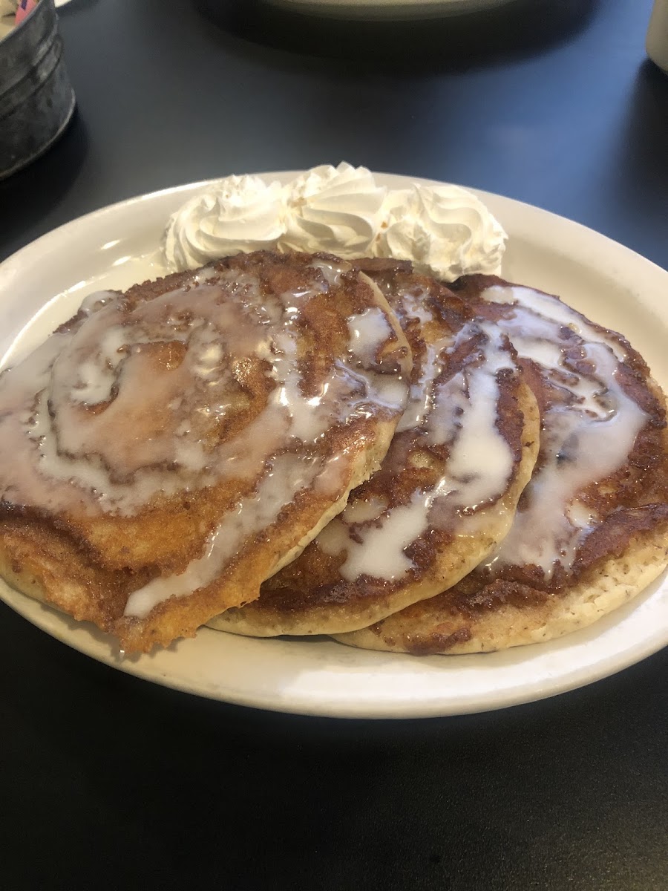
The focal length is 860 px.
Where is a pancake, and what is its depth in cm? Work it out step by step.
Location: (417, 477)
Edges: (331, 632), (497, 330)
Size in pixels = sqrt((497 - 331)^2 + (632 - 330)^2) = 345 px
True size: about 12.5 cm
Depth = focal length * true size / size in pixels = 860 * 12.5 / 345 = 31.2 cm
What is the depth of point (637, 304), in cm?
39.7
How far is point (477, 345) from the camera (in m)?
0.35
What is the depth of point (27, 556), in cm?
30.1
